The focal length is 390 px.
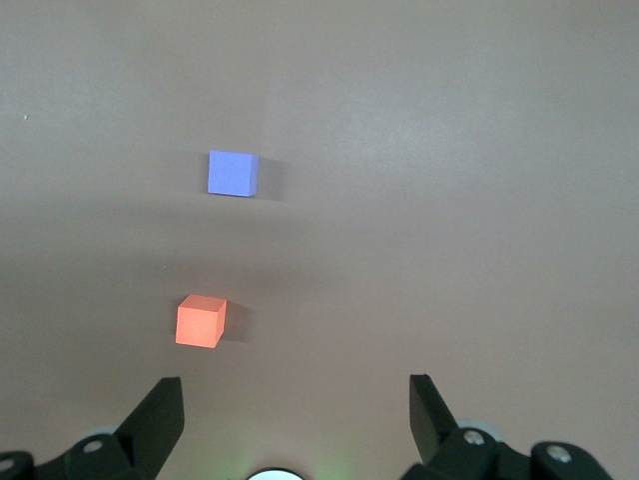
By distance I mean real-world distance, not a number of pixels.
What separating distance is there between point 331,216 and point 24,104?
509mm

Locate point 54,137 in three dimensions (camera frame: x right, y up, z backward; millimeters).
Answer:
(-423, 164, -604)

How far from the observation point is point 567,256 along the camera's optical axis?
626 millimetres

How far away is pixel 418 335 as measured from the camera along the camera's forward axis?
658 millimetres

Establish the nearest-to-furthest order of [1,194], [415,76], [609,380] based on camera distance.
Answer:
1. [415,76]
2. [1,194]
3. [609,380]

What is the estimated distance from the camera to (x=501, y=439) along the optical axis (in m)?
0.692

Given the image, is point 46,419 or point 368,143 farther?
point 46,419

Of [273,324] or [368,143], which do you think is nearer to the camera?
[368,143]

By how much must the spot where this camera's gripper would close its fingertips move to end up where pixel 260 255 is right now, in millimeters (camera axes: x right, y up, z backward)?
(-91, 37, -473)

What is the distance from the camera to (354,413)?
0.687m

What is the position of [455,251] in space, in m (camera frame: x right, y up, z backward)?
(0.218, -0.016, -0.629)

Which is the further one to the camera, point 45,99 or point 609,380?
point 609,380

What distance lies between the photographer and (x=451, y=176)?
0.606 meters

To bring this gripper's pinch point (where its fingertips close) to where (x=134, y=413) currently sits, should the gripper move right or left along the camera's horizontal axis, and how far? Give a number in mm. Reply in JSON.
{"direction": "left", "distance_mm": 49}

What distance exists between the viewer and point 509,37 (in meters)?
0.565

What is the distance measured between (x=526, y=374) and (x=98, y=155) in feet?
2.635

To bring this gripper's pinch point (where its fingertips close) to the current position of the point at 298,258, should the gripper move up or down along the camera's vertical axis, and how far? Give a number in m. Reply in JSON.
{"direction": "up", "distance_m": 0.032}

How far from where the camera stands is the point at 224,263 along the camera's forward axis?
64.0 centimetres

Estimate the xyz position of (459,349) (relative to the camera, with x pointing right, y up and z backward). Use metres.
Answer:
(0.236, -0.185, -0.661)

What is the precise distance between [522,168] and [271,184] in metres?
0.396

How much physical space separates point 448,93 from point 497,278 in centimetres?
30.6

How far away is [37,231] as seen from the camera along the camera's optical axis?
63.4 centimetres

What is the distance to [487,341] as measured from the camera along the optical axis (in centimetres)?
65.7

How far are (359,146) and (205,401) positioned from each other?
51.7cm

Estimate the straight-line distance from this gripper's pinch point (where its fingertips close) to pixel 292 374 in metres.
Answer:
0.542

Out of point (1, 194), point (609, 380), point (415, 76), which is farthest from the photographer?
point (609, 380)

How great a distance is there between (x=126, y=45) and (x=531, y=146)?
0.638 m
